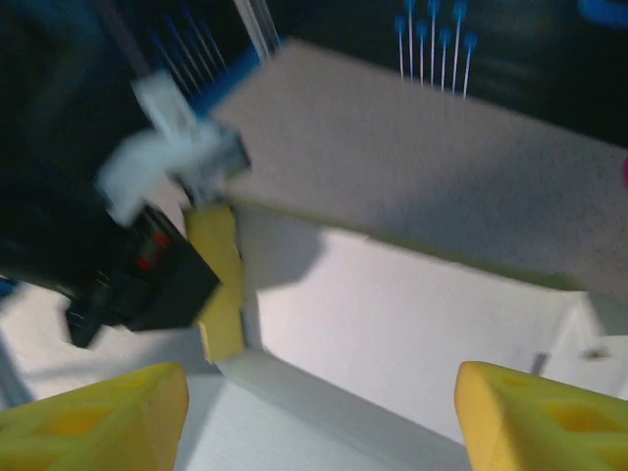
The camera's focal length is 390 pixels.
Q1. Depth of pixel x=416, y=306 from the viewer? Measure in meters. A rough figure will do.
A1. 0.21 m

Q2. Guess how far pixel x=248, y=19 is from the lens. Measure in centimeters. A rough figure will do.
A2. 73 cm

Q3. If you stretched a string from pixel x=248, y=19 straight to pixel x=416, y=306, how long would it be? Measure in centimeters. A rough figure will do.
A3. 71 cm

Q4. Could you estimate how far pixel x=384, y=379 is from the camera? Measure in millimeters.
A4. 242 mm

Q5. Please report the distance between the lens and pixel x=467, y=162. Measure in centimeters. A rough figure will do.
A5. 51 cm

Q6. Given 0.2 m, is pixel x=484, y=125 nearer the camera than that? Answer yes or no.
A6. no

